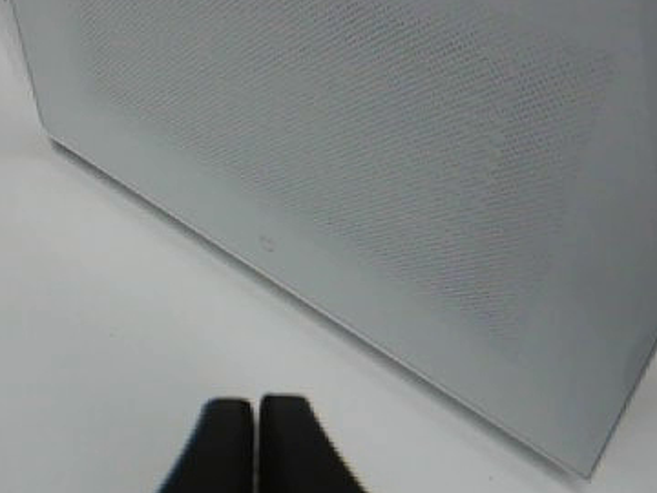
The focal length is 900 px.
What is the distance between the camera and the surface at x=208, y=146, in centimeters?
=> Approximately 40.8 centimeters.
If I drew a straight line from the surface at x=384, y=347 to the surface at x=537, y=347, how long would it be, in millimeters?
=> Roughly 94 millimeters.
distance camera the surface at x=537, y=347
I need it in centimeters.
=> Roughly 34.0 centimeters from the viewpoint.
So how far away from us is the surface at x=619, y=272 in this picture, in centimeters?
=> About 29.0 centimeters.
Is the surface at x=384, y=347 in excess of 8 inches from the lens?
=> Yes
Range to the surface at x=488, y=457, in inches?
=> It's roughly 15.9 inches from the lens.
